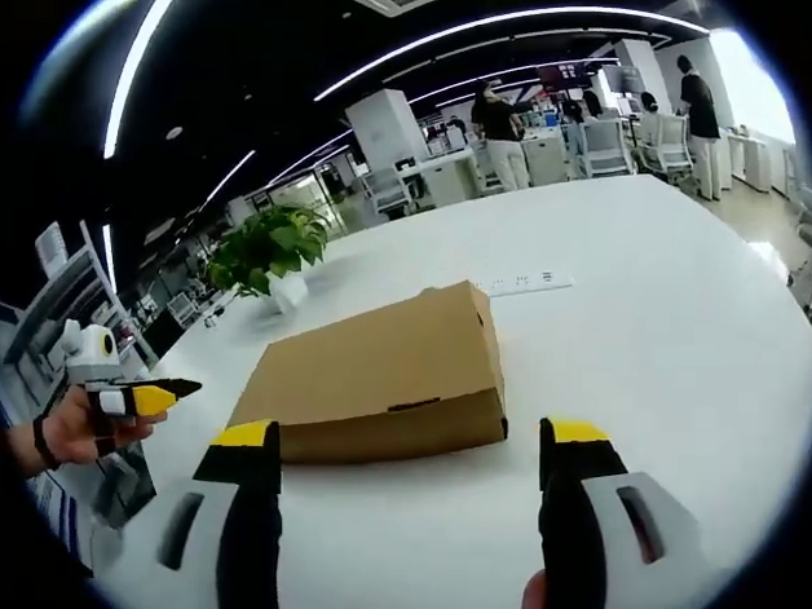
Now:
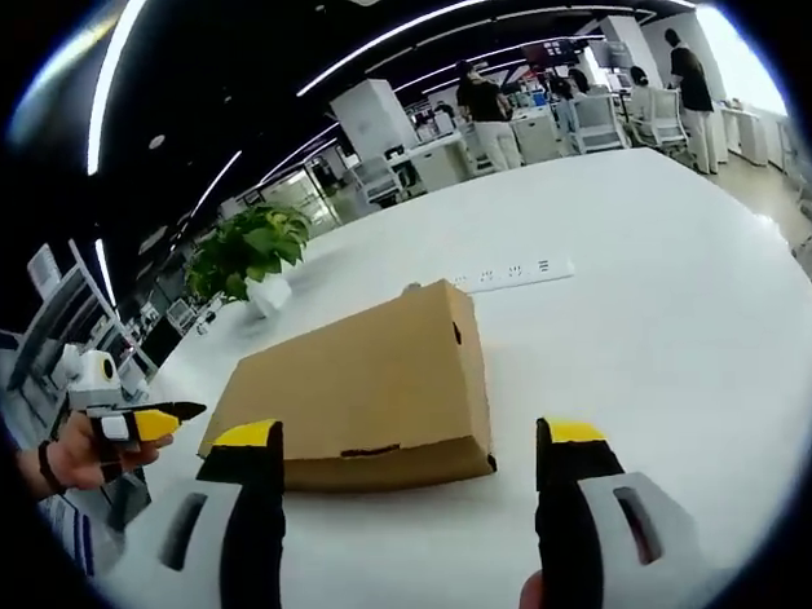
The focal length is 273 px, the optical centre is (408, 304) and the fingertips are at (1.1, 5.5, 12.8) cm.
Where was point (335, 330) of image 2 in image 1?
[361, 320]
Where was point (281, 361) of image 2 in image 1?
[309, 347]
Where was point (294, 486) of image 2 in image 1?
[312, 460]
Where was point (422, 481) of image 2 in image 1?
[436, 449]
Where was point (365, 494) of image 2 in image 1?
[381, 463]
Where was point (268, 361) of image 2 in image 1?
[296, 346]
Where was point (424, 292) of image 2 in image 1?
[444, 292]
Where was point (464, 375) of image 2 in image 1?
[487, 351]
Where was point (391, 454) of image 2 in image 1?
[419, 410]
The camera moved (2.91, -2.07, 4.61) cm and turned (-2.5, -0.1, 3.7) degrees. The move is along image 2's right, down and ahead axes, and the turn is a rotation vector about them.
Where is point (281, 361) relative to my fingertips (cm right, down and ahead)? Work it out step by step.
In image 1: (309, 347)
Lens distortion: too large to triangulate
Depth ≈ 26.4 cm
Right of the camera ≈ -13.5 cm
Down from the camera ≈ 6.1 cm
Offset = (right, down, depth) − fingertips = (-13.5, 6.1, 26.4) − (1.1, 5.5, 12.8) = (-14.6, 0.6, 13.6) cm
Between the fingers? no
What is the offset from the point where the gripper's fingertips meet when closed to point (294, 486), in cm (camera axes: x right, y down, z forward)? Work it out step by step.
In image 1: (312, 460)
Lens distortion: too large to triangulate
Depth ≈ 21.1 cm
Right of the camera ≈ -11.5 cm
Down from the camera ≈ 18.3 cm
Offset = (right, down, depth) − fingertips = (-11.5, 18.3, 21.1) − (1.1, 5.5, 12.8) = (-12.6, 12.8, 8.3) cm
Between the fingers? no
